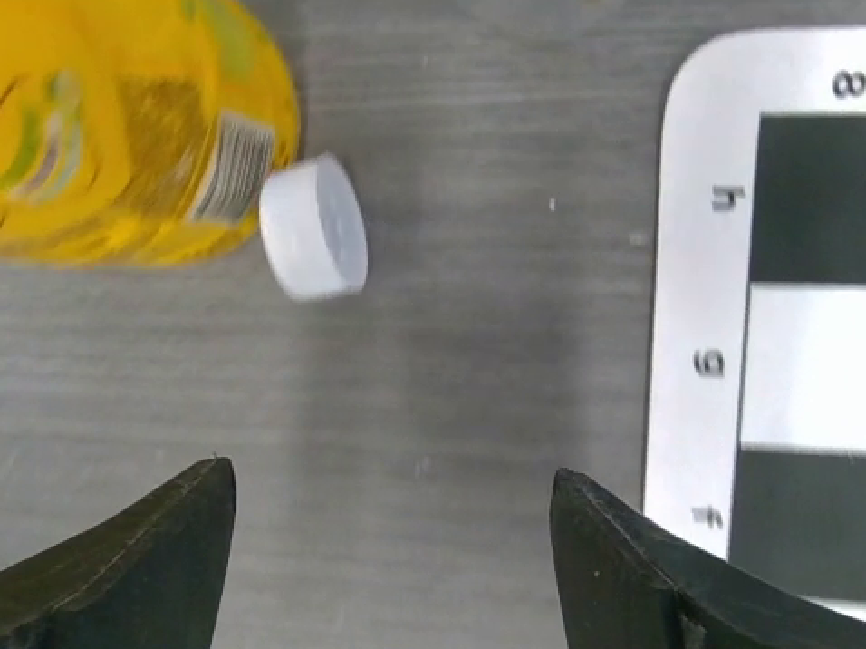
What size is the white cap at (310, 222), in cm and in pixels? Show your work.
Actual size: about 2.9 cm
Edge pixels: (297, 164), (328, 298)
Apparent size = sqrt((328 - 297)^2 + (298 - 164)^2) = 138 px
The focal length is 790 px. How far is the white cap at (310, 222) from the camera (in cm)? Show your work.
Depth = focal length * actual size / apparent size = 790 * 2.9 / 138 = 16.6 cm
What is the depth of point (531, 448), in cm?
19.6
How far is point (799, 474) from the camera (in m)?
0.18
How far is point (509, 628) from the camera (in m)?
0.20
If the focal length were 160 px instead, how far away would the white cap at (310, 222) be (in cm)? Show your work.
Depth = focal length * actual size / apparent size = 160 * 2.9 / 138 = 3.4 cm
